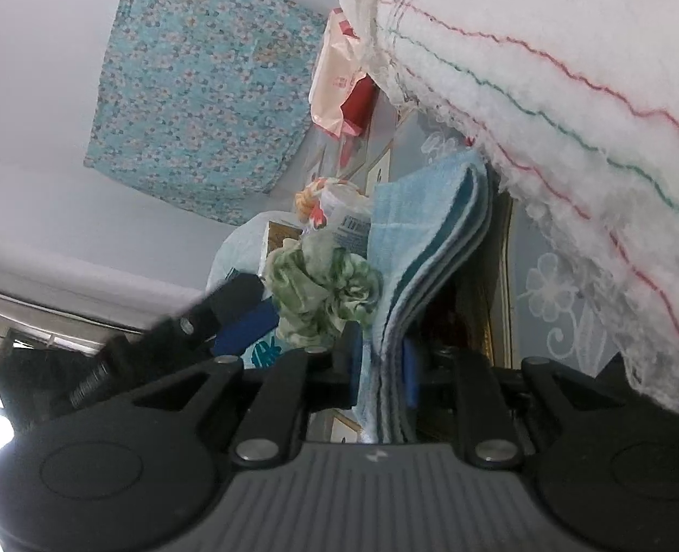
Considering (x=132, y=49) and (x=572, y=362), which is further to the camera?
(x=132, y=49)

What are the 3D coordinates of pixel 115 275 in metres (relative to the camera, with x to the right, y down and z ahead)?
(-1.298, 0.016, 2.080)

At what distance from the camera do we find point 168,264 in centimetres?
212.5

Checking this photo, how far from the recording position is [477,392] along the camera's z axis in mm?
75

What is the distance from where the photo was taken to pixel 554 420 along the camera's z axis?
0.063m

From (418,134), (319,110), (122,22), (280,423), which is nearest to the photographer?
(280,423)

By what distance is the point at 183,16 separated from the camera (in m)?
1.467

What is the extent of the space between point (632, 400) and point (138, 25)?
210.2 cm

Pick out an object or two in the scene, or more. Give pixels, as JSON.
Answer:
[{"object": "blue towel", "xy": [419, 242]}, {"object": "green cloth", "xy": [321, 291]}]

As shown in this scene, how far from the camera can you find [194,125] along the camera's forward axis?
1.807 meters

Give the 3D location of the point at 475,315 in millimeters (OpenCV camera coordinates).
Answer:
(53, 16, 151)

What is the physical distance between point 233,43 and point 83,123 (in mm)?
948

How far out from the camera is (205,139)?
185.4cm

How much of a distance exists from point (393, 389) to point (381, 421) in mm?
11

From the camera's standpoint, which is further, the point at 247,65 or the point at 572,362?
the point at 247,65

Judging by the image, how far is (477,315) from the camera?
0.149m

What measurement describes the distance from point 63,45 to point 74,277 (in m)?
1.302

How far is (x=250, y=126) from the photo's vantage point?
1.831 meters
